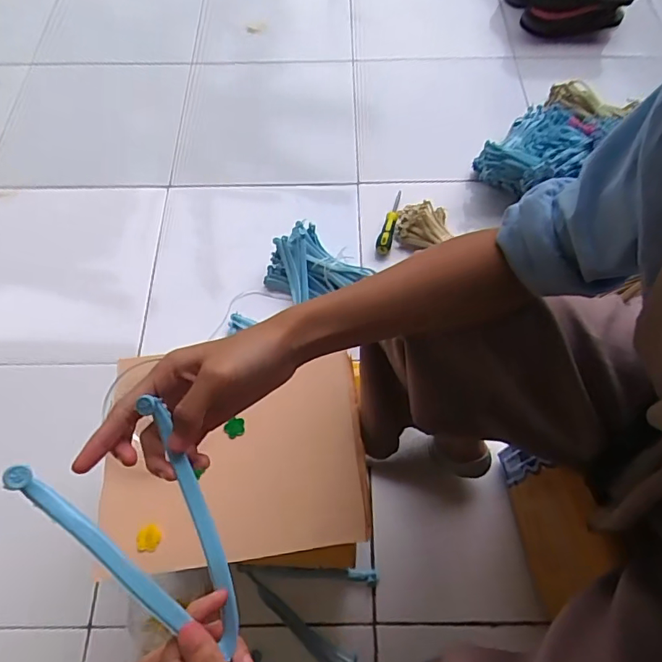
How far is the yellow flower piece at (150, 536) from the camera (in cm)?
50.6
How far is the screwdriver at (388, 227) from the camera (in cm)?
95.7
